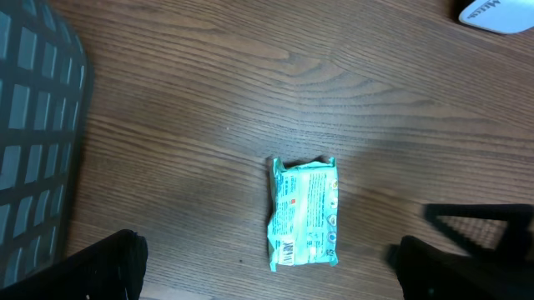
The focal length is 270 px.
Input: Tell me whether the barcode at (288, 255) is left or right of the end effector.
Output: right
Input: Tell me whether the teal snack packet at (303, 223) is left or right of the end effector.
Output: right
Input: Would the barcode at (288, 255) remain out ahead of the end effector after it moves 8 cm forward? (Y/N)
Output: Y
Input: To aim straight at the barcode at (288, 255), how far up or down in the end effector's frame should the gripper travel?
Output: 15.6 cm down
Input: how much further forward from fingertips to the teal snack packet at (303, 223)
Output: 15.2 cm
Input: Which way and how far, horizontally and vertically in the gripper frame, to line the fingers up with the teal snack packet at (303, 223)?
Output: 3.7 cm right; 12.2 cm down
